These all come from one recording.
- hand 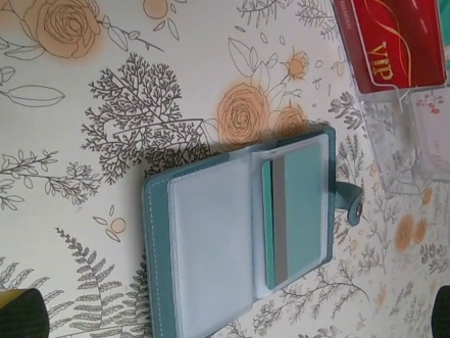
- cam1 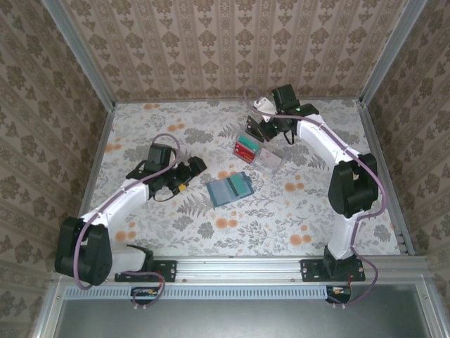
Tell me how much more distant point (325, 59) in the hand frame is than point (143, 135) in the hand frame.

Point (325, 59) in the hand frame is 7.9 centimetres farther back.

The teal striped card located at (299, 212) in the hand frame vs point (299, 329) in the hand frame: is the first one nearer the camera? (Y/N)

Y

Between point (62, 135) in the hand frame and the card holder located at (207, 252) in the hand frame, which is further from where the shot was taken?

The card holder located at (207, 252) in the hand frame is further away.

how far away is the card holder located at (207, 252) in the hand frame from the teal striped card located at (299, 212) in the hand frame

Roughly 7.4 centimetres in a straight line.

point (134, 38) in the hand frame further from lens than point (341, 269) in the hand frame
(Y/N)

N

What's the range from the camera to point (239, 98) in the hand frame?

About 22.2 centimetres.

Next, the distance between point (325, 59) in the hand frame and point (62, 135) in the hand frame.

~18.0 centimetres

